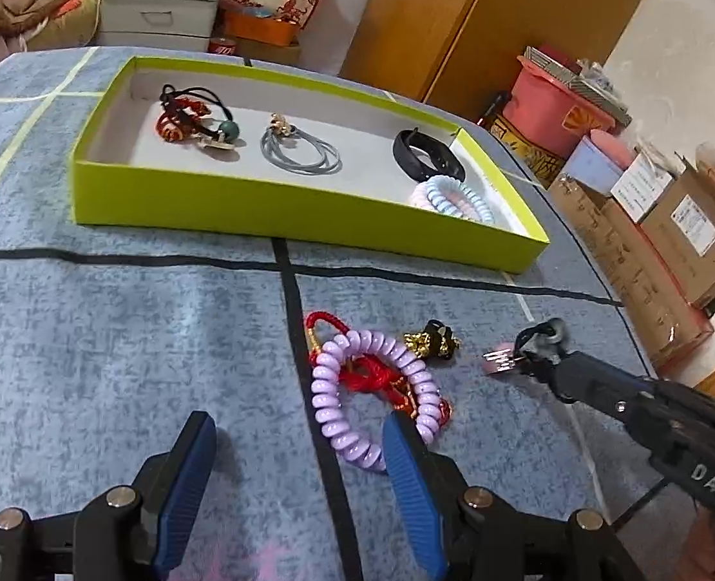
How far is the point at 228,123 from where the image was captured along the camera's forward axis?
0.704 ft

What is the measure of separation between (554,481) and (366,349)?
4.67 inches

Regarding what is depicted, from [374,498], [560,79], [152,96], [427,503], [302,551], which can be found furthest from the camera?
[560,79]

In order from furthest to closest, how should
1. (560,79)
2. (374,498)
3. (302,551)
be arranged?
(560,79) → (374,498) → (302,551)

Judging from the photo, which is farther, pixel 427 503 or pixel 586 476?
pixel 586 476

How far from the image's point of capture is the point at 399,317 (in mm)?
184

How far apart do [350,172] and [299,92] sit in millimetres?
84

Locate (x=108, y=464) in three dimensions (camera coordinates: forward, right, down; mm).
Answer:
(94, -74, 52)

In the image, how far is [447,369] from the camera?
0.178m

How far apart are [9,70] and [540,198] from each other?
533mm

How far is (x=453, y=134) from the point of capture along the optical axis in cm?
33.2

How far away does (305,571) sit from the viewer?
3.78 inches

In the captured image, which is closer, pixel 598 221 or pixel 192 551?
pixel 192 551

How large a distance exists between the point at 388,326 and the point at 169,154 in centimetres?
15.2

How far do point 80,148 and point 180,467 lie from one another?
0.462 ft

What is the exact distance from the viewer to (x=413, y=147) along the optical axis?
32.5cm

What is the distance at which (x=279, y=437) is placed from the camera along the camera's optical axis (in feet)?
0.408

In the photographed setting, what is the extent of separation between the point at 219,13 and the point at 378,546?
160.0cm

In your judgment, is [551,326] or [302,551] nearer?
[302,551]

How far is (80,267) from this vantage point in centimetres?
12.9

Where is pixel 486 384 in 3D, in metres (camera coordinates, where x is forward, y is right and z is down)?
(0.182, 0.064, 0.044)

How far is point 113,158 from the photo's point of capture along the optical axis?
17.5cm

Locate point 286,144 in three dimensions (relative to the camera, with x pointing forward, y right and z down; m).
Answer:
(0.246, -0.044, -0.097)
